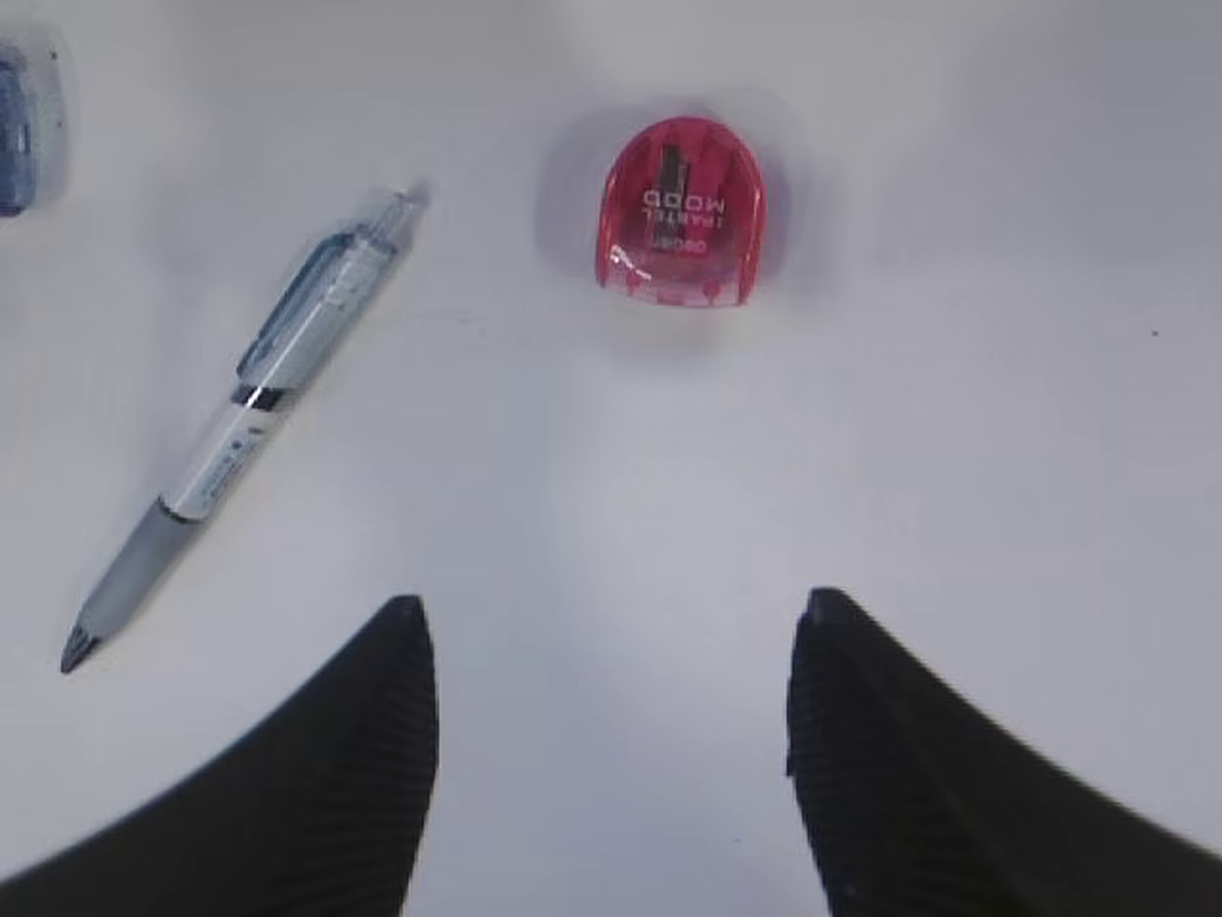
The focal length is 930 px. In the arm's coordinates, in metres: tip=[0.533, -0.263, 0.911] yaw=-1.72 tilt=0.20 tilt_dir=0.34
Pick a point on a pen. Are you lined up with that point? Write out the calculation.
Pen: at (337, 281)
Spot straight below the gripper: (639, 411)
Gap right in the picture ≈ -0.072 m
Gap up in the picture ≈ 0.032 m
Picture right, in the arm's axes = (cos(yaw), sin(yaw)) = (cos(-1.72), sin(-1.72)) = (-0.149, -0.989)
Picture up, in the arm's axes = (-sin(yaw), cos(yaw)) = (0.989, -0.149)
Move = gap right · picture right + gap up · picture up = -0.072 · (-0.149, -0.989) + 0.032 · (0.989, -0.149) = (0.042, 0.066) m
New position = tip + move = (0.533, -0.263) + (0.042, 0.066) = (0.575, -0.197) m
Length of the move = √(0.042² + 0.066²) = 0.078 m
Lined up (within 0.02 m)? 0.078 ≥ 0.02, so no
